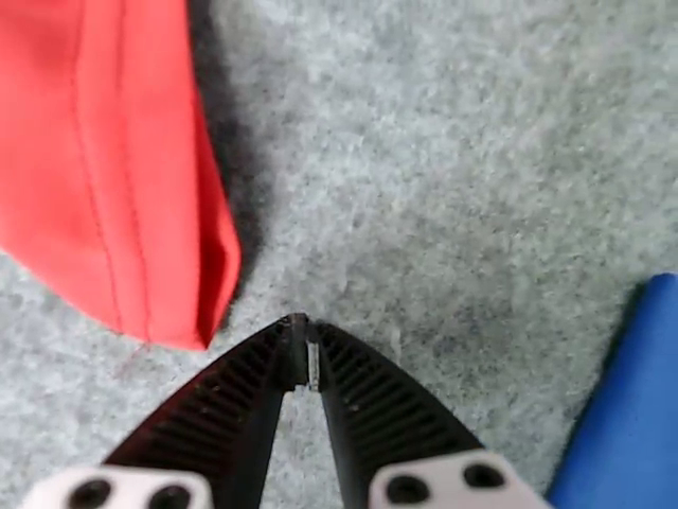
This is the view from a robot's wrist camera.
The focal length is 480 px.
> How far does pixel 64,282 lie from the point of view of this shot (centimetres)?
roughly 9.6cm
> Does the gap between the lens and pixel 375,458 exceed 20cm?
no
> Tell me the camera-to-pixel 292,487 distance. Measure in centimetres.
roughly 13.4cm
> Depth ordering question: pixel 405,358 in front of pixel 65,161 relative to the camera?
no
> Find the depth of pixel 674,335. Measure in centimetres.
roughly 11.5cm
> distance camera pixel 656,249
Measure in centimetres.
roughly 11.7cm
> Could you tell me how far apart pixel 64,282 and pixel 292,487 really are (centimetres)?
roughly 8.2cm
